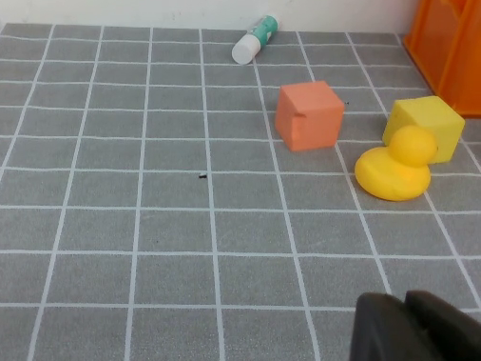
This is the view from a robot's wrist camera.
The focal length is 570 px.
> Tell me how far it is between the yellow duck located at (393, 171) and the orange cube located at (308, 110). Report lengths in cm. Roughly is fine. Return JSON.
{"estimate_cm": 7}
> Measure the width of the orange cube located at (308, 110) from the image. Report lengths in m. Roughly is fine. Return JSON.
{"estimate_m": 0.05}
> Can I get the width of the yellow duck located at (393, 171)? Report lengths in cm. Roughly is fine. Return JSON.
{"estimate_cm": 4}
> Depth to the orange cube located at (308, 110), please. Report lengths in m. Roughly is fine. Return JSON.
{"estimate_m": 0.41}
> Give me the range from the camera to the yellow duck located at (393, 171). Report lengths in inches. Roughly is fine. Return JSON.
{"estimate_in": 15}
